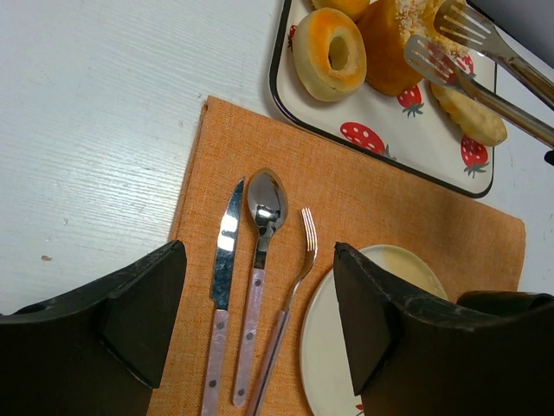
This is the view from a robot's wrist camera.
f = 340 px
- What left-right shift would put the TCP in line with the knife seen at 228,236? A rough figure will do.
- 3cm left
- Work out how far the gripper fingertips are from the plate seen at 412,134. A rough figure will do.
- 36cm
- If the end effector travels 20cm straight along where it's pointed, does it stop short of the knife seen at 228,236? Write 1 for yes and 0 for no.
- 0
